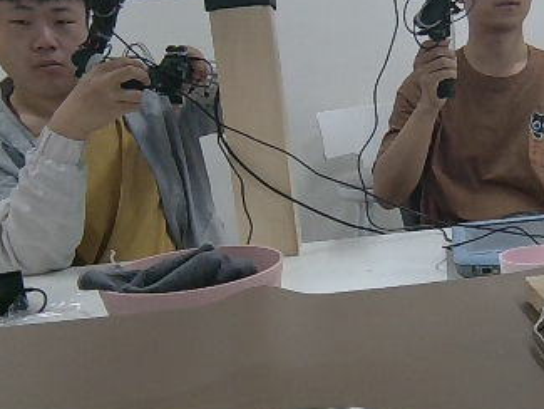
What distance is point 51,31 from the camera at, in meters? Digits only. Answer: 1.404
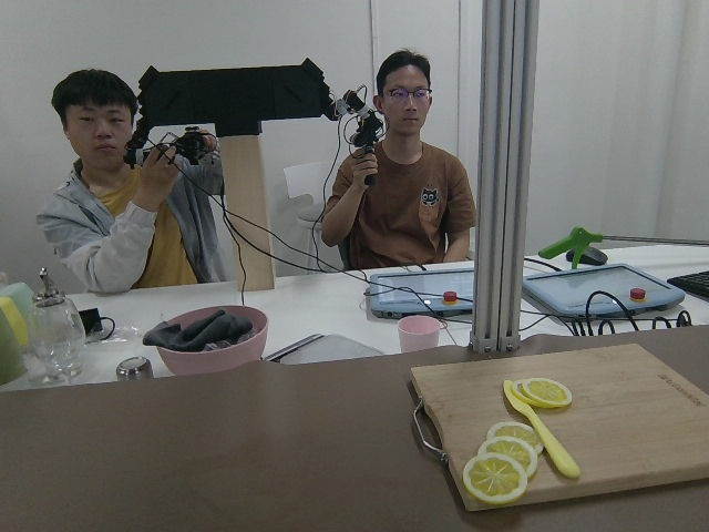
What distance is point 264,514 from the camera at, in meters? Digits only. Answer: 0.486
